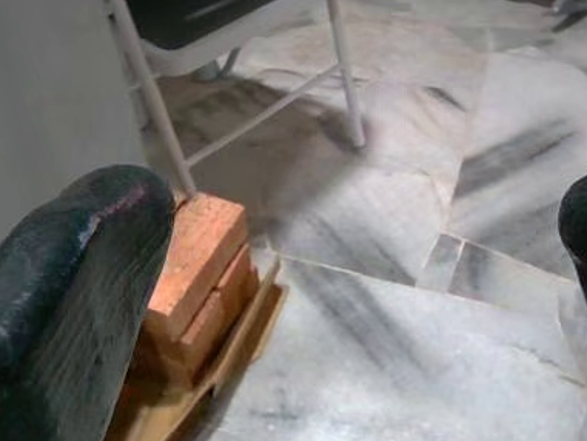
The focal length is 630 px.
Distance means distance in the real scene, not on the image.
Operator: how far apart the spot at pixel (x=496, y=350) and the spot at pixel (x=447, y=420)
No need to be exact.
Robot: ~136 mm.
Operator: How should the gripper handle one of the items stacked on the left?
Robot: Grip the top brick firmly across its sides and lift it straight up, keeping clear of the chair leg.
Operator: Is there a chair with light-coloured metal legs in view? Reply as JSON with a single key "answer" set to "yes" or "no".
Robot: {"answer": "yes"}
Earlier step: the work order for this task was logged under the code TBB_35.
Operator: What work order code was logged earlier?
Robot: TBB_35
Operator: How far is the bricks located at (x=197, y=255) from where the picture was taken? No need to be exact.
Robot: ~833 mm.
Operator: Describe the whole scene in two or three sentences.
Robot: The camera looks down at a floor of pale, grey-streaked stone slabs. Reddish-orange bricks are stacked on the left, with flat tan material beside and under them, and part of a chair with light metal legs stands behind. Dark gripper fingers show at the left and right edges.
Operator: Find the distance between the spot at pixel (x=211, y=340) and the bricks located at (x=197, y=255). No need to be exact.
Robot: ~131 mm.
